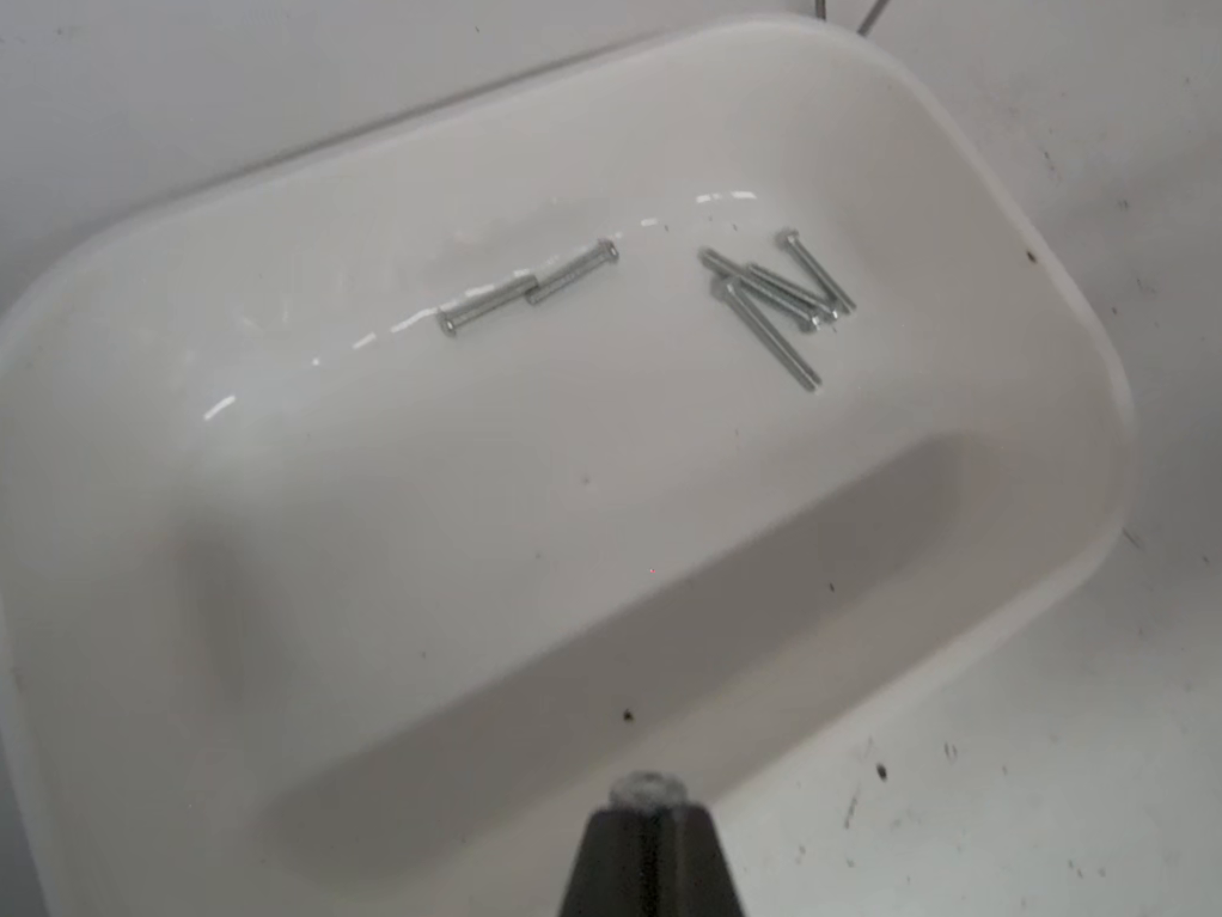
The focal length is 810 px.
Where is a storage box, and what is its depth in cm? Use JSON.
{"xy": [509, 550], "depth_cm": 22.7}
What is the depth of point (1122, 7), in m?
0.347
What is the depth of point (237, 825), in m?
0.195
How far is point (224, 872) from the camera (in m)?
0.189
